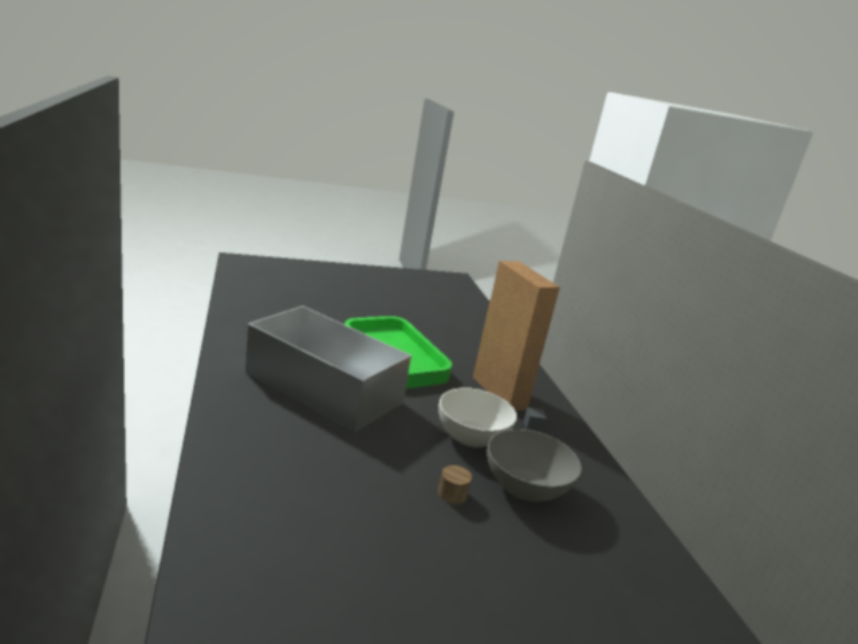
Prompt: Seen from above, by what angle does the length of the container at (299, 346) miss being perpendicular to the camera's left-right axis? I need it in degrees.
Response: 61°.

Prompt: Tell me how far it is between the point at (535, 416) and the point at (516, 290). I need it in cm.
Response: 18.8 cm.

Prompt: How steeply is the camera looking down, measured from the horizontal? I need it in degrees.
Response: 23°.

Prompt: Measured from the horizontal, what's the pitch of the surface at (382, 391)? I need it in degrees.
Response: 90°.

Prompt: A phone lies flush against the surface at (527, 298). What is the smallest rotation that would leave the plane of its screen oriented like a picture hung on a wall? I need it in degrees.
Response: 0°.

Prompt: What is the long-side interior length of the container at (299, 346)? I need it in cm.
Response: 21.0 cm.

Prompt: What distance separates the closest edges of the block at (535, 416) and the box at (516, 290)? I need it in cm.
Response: 2.8 cm.

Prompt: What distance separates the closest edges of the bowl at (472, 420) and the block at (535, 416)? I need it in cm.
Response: 4.3 cm.

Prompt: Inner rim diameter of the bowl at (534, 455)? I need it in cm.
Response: 11.5 cm.

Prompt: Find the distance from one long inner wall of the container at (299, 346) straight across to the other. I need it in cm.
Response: 11.0 cm.

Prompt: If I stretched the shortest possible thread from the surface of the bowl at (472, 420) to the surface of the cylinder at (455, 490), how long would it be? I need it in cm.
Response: 6.5 cm.

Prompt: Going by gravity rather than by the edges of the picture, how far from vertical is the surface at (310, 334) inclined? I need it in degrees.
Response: 0°.

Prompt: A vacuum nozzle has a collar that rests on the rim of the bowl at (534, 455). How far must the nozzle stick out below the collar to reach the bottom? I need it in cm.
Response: 4.4 cm.

